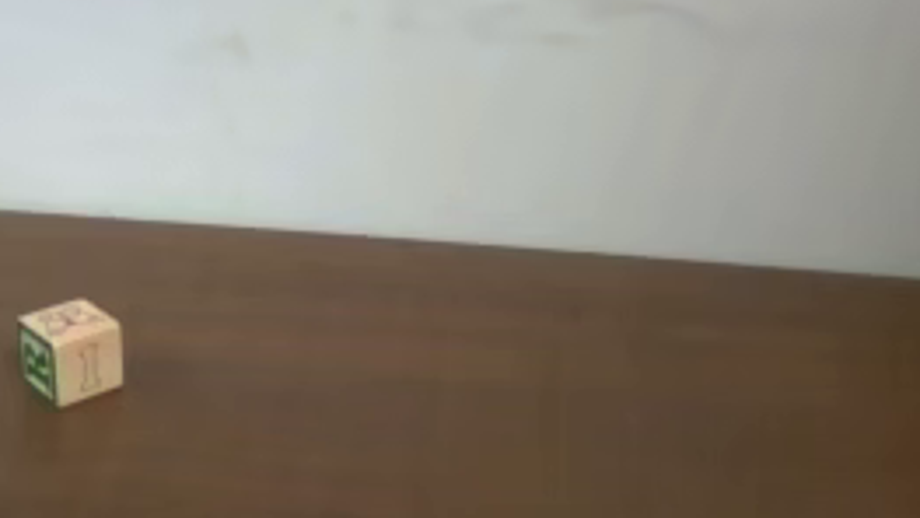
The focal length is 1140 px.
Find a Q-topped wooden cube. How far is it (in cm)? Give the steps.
Pixel: (68, 334)
Edge pixels: (71, 302), (71, 404)
Size in the image = 404 - 302 = 102 px
Physical size ≈ 4.1 cm
Depth = focal length * physical size / size in the image = 1140 * 4.1 / 102 = 45.8 cm
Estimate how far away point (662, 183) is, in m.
0.599
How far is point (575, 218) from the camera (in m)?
0.612
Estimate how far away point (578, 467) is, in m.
0.443
